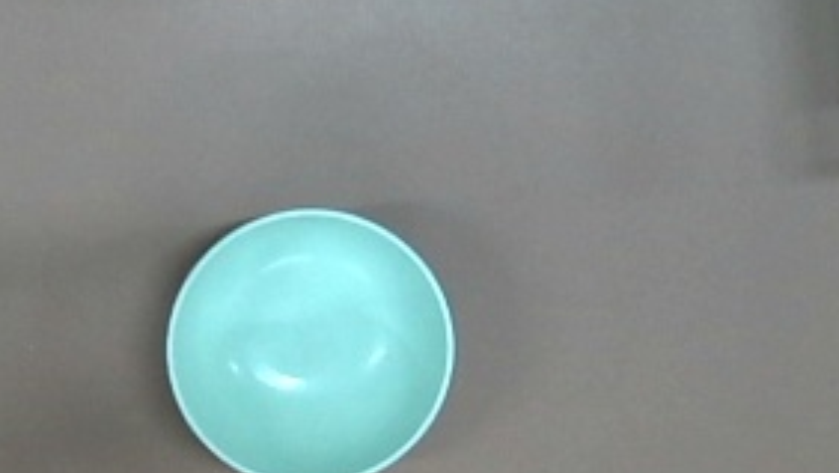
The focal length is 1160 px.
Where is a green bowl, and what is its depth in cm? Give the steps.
Position in the image: (313, 349)
Edge pixels: (168, 349), (453, 349)
Size in the image = 453 - 168 = 285 px
True size ≈ 14.0 cm
Depth = focal length * true size / size in the image = 1160 * 14.0 / 285 = 57.0 cm
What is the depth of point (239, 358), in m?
0.589
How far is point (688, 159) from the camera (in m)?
0.580
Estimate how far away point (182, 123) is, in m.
0.579
